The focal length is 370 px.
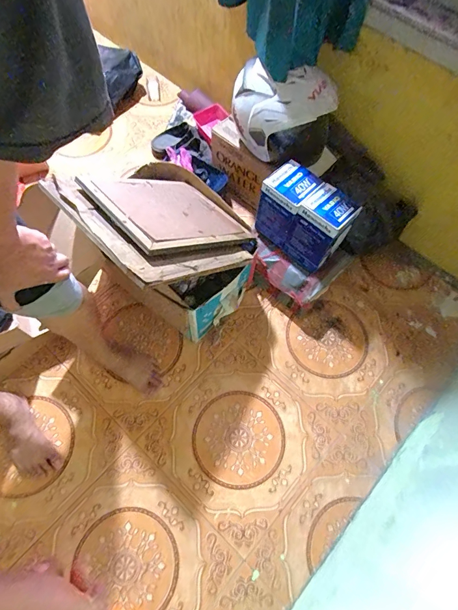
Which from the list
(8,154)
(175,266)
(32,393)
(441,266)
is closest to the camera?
(8,154)

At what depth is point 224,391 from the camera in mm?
1064

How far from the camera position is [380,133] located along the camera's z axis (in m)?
1.24

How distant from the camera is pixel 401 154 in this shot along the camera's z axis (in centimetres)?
125.4

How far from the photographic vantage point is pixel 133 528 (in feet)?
3.00

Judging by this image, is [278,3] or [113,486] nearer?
[278,3]

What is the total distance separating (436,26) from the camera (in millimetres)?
868

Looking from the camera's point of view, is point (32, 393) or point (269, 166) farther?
point (269, 166)

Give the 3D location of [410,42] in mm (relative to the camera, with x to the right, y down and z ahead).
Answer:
(445, -645, 907)

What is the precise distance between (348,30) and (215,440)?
112.0cm

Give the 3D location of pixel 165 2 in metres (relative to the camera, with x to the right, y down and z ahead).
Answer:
(-0.227, -1.083, 1.323)

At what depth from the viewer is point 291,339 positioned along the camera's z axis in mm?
1133

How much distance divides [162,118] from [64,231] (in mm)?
826

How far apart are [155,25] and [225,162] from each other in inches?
26.06

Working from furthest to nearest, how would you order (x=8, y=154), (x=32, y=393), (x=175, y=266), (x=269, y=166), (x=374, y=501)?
(x=269, y=166), (x=32, y=393), (x=374, y=501), (x=175, y=266), (x=8, y=154)

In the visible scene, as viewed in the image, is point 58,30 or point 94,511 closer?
point 58,30

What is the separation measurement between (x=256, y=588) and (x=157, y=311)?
0.76 m

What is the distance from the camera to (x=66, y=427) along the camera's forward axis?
3.327 ft

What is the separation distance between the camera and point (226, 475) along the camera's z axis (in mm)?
975

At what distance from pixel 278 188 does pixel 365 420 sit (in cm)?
68.6

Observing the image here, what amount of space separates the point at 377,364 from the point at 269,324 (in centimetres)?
34.4

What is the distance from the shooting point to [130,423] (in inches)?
40.30

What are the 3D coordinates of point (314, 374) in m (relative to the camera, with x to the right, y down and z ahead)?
(0.252, 0.206, 1.086)
